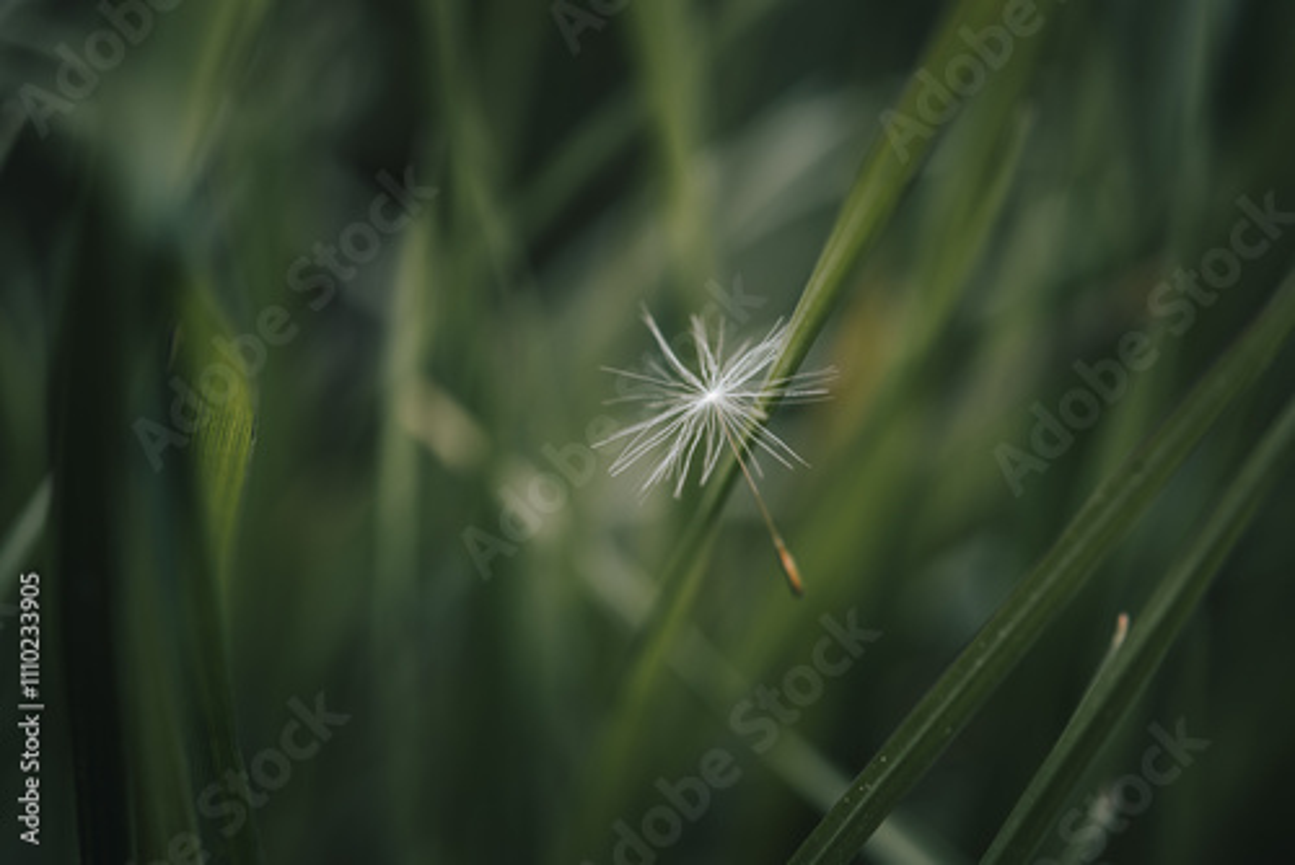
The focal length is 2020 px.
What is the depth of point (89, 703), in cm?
7.8
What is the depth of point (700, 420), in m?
0.109
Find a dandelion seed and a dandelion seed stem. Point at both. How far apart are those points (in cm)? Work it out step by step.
Dandelion seed: at (713, 415), depth ≈ 10.8 cm
Dandelion seed stem: at (770, 521), depth ≈ 9.6 cm
Gap in the image plane ≈ 0.6 cm
Depth gap = 10.8 - 9.6 = 1.2 cm
Straight-line distance = √(gap in the image plane² + depth gap²) = √(0.6² + 1.2²) = 1.3 cm
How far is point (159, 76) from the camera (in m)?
0.078
